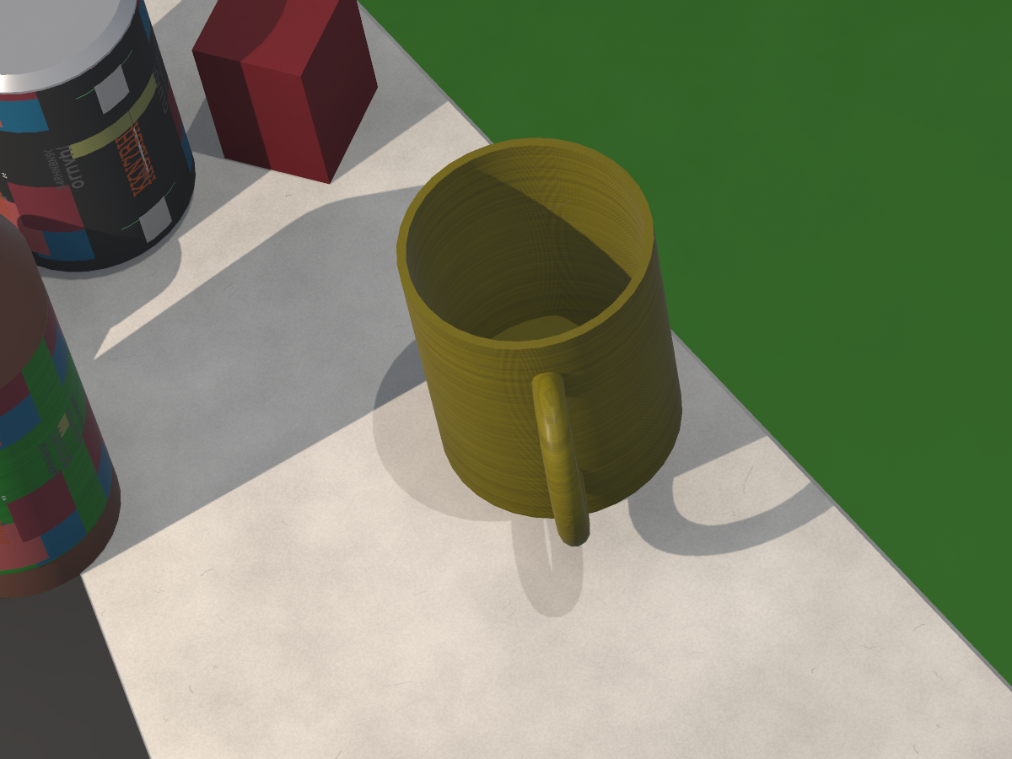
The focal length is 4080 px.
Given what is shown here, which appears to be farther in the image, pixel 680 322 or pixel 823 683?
pixel 680 322

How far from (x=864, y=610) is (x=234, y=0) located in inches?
11.90

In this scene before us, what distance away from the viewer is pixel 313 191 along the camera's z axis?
1413mm

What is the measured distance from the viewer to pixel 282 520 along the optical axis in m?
1.340

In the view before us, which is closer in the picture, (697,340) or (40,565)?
(40,565)

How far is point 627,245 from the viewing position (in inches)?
51.60

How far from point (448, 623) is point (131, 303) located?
174 mm

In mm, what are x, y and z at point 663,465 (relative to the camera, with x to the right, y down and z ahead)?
(51, 28, 1333)

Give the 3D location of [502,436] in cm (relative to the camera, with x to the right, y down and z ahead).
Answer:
(-0.1, 1.8, 129.0)

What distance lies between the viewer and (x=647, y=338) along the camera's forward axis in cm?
127.7

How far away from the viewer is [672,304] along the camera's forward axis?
2326 millimetres

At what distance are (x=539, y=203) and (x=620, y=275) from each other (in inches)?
1.55

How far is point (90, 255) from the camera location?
4.569 ft

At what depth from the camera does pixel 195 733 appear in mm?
1299

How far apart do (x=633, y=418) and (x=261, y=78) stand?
0.603 ft

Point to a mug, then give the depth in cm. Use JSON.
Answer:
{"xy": [537, 278], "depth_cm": 134.8}

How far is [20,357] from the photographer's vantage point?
124.4 cm

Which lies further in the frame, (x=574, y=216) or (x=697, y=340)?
(x=697, y=340)
